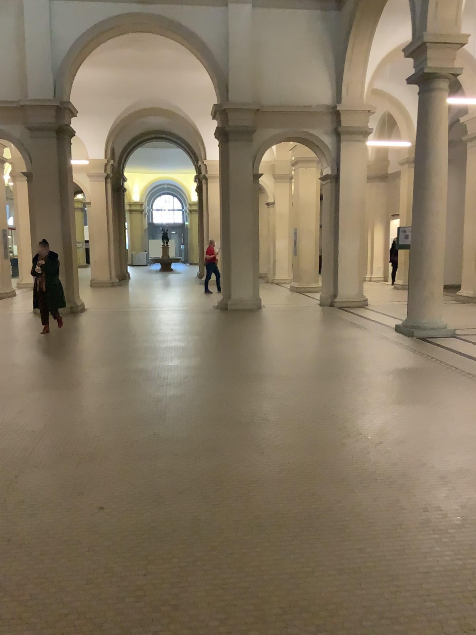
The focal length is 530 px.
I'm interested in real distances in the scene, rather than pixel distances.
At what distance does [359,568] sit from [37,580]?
5.01ft

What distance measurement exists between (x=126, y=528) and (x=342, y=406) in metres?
2.58

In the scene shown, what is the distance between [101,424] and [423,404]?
294 centimetres

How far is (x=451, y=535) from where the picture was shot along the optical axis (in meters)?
2.82

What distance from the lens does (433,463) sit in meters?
3.70

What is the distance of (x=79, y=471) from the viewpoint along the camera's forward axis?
11.8 ft

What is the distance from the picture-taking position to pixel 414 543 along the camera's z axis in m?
2.74

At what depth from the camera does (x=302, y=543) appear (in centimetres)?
274

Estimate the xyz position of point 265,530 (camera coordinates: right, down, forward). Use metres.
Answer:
(0.15, 1.20, 2.86)

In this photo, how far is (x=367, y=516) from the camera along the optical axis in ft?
9.88

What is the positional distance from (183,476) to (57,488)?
0.81m

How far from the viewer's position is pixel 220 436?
4.24m

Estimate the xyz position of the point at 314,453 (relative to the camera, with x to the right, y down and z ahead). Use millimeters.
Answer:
(575, 1058, 3887)

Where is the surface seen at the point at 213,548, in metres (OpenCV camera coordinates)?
(-0.12, 1.22, 2.70)

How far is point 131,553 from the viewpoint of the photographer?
2.66 m

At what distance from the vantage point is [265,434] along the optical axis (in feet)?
14.1
